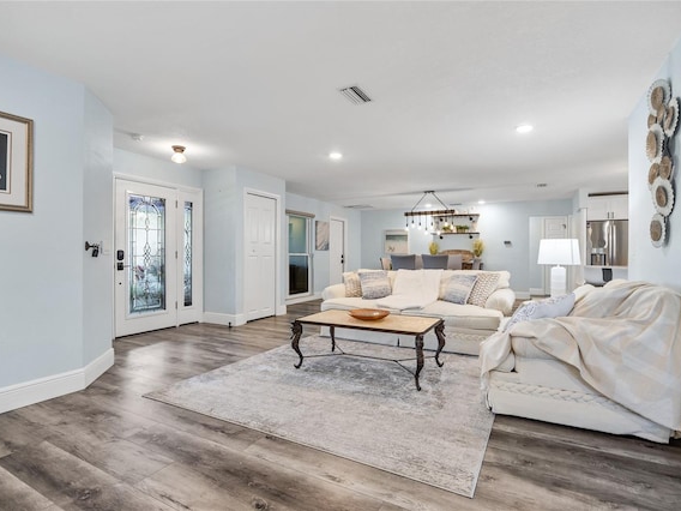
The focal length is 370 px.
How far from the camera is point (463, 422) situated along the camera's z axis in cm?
232

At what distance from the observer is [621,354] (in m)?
2.06

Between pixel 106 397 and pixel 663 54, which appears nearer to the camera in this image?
pixel 663 54

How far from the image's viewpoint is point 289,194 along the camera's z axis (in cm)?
770

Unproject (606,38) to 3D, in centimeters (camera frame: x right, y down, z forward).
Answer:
(161, -131, 215)

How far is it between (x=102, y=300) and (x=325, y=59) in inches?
111

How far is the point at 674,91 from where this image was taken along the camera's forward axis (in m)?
2.21

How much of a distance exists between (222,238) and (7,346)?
10.2ft

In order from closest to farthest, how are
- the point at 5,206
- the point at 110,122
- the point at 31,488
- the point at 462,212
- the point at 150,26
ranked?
the point at 31,488 < the point at 150,26 < the point at 5,206 < the point at 110,122 < the point at 462,212

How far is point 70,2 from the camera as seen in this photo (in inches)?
78.5

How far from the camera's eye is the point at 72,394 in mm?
2887

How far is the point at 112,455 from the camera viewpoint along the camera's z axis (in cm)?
202

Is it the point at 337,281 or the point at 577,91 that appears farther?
the point at 337,281

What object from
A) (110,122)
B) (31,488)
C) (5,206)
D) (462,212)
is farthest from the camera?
(462,212)

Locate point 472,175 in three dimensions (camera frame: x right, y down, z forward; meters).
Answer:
(2.17, -1.31, 5.90)

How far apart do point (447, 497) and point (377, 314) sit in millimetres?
1850

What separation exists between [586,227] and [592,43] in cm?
579

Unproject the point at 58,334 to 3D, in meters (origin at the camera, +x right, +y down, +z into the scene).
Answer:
(-2.15, 0.60, 2.87)

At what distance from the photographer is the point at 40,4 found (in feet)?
6.62

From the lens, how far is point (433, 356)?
12.4 feet

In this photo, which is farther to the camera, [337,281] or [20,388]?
[337,281]

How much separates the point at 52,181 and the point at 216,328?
118 inches

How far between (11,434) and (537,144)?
5.25 m
